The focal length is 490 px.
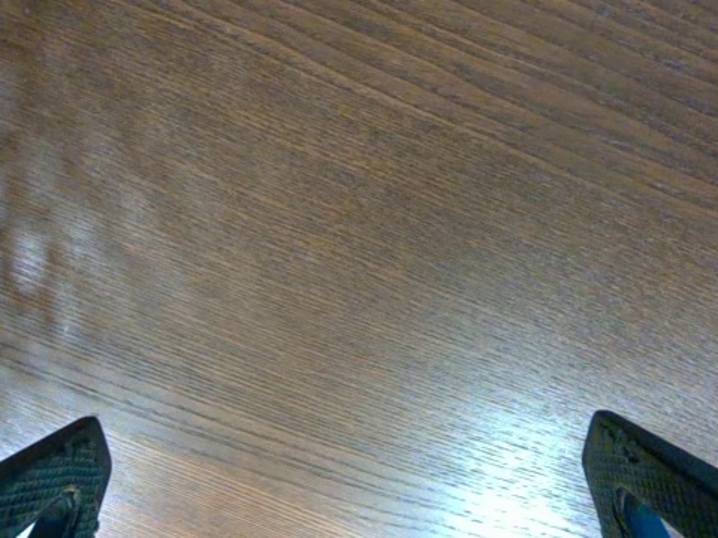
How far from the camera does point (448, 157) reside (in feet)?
0.53

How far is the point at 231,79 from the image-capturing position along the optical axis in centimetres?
16.2

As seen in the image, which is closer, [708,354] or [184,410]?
[708,354]

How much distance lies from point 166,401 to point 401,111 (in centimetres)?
15.7

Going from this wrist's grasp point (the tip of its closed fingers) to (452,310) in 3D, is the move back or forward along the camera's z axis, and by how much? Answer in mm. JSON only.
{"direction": "forward", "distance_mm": 85}

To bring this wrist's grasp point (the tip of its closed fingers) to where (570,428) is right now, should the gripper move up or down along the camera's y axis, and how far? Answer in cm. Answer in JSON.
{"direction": "down", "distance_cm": 2.9}

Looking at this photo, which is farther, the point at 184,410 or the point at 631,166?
the point at 184,410

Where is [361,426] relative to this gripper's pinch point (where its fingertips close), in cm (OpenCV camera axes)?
(0.4, 3.2, 10.8)

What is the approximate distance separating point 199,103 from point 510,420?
0.17m

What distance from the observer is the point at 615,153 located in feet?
0.51

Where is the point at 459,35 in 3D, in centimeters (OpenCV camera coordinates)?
(3.1, -7.2, 14.9)

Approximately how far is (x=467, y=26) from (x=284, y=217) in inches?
3.40

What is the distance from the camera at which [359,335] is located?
0.19m

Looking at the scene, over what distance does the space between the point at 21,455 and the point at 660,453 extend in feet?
0.33

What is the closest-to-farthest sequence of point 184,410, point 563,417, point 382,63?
point 382,63
point 563,417
point 184,410

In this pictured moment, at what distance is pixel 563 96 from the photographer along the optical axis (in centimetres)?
15.2

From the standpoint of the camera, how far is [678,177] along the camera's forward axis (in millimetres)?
155

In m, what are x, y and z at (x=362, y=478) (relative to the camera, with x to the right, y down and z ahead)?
(0.002, 0.092, 0.212)

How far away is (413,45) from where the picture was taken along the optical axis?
5.98 inches

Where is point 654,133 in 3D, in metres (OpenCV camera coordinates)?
(0.092, -0.042, 0.152)

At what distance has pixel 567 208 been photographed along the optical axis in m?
0.16

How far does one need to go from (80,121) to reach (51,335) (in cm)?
9.5

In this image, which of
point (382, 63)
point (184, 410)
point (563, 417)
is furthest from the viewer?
point (184, 410)

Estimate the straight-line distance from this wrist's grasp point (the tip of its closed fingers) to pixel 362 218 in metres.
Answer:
0.09

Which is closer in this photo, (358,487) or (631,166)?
(631,166)

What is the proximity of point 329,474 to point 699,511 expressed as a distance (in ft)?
0.56

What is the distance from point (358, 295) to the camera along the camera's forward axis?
0.600 ft
